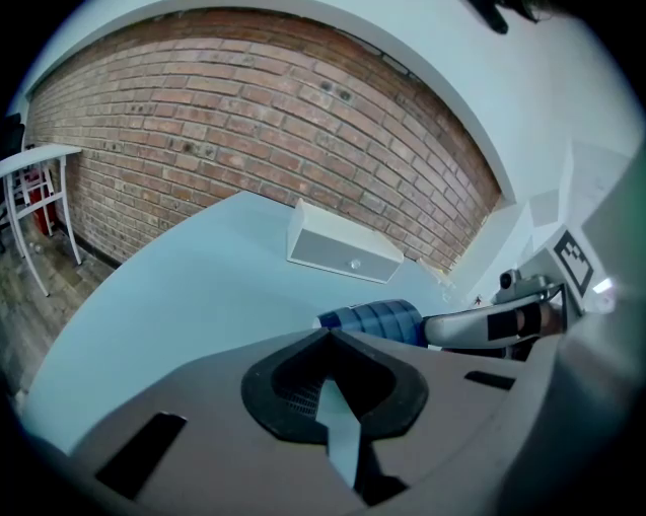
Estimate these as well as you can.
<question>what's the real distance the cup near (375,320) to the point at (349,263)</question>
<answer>16.7 centimeters</answer>
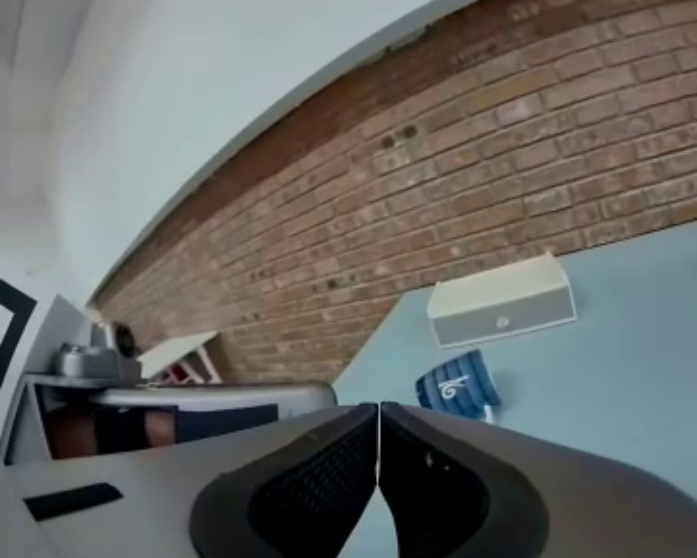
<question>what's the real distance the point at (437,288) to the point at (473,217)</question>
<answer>26.9 centimeters</answer>
